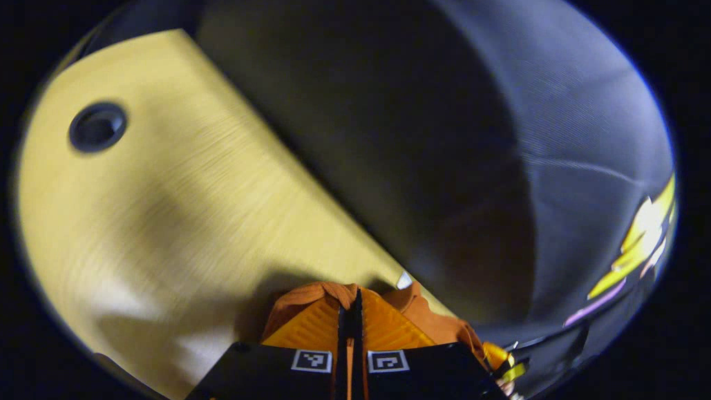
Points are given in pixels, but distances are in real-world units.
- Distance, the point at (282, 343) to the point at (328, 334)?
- ~22 millimeters
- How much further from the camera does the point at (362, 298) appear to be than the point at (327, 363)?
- ~70 millimeters
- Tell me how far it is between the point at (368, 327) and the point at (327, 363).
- ~38 millimeters
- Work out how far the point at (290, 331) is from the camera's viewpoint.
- ~81 millimeters
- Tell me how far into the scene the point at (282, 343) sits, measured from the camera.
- ~72 millimeters
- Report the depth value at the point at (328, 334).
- ~82 millimeters
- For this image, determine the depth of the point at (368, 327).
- ~90 millimeters
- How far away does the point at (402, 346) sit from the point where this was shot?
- ~72 millimeters
